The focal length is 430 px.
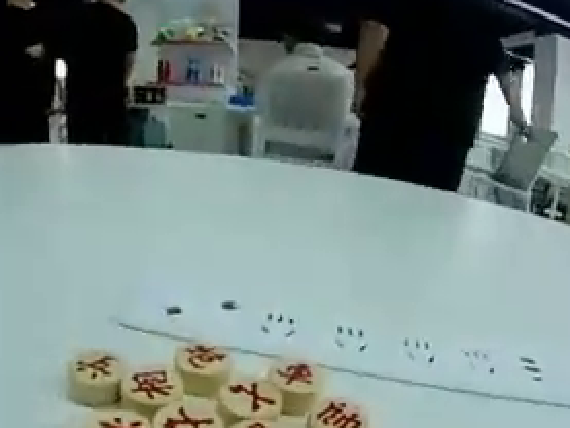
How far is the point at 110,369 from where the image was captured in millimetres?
166

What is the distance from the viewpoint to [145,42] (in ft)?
12.58

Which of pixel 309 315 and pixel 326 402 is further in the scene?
pixel 309 315

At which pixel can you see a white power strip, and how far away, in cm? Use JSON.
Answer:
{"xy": [354, 344], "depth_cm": 23.9}

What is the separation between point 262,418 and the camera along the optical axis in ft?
0.51

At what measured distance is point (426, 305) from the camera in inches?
11.95

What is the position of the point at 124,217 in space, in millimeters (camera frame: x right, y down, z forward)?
(-151, 1, 395)

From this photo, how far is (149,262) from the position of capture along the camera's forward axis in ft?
0.99

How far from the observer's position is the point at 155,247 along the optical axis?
1.085 ft

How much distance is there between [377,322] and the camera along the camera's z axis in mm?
267

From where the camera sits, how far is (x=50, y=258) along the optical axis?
0.29m

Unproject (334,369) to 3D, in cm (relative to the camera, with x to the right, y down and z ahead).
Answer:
(2.8, 7.7, 21.3)

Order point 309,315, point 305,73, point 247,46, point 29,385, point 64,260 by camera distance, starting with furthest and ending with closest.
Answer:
point 247,46, point 305,73, point 64,260, point 309,315, point 29,385

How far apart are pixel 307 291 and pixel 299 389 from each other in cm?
12.2

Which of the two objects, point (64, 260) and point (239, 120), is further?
point (239, 120)

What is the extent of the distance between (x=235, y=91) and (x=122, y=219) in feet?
11.51

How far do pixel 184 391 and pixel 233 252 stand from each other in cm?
17.6

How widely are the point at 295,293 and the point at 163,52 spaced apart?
3.71 metres
